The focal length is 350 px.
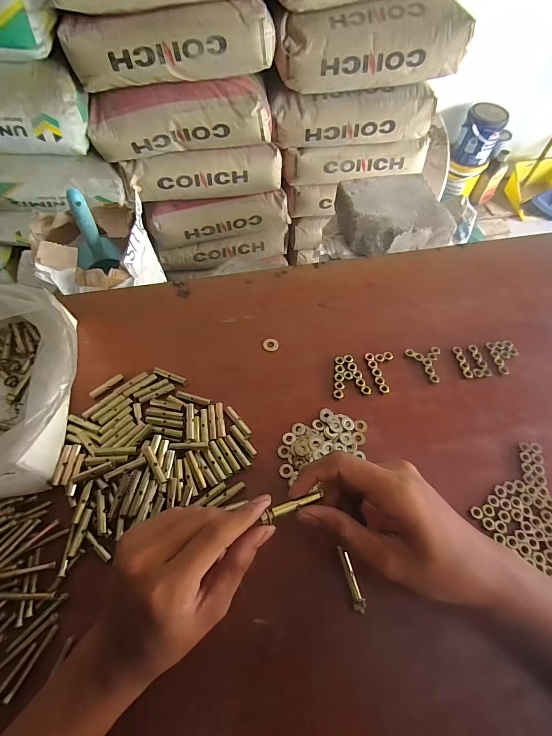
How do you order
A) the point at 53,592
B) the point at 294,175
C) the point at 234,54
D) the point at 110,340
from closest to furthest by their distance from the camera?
the point at 53,592 < the point at 110,340 < the point at 234,54 < the point at 294,175

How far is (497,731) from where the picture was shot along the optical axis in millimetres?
243

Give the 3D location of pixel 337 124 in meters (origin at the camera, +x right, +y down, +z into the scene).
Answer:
(0.150, -0.594, 0.854)

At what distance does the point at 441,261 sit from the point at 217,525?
43.7 centimetres

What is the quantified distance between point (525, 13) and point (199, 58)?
5.031ft

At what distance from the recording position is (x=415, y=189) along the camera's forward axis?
772 millimetres

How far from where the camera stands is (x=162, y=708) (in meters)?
0.24

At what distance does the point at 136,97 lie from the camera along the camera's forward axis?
2.459 ft

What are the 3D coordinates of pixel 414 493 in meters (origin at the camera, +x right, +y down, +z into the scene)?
(0.090, 0.081, 0.226)

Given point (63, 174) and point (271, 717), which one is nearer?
point (271, 717)

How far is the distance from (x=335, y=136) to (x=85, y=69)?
1.832 feet

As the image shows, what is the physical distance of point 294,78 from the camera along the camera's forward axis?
2.550 feet

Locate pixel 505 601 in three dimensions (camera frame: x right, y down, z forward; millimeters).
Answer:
(141, 144, 216)

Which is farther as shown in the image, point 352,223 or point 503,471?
point 352,223

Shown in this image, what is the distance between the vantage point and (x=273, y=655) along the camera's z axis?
0.880ft

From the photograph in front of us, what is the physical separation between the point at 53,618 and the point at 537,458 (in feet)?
1.44

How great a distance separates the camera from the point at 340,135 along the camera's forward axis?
0.88 m

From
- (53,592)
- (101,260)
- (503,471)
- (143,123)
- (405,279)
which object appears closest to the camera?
(53,592)

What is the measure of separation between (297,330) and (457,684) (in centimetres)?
33.5

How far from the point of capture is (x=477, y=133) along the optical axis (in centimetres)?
138.9

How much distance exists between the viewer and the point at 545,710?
25.6 centimetres

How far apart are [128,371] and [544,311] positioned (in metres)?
0.50

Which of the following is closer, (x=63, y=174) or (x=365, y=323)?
(x=365, y=323)
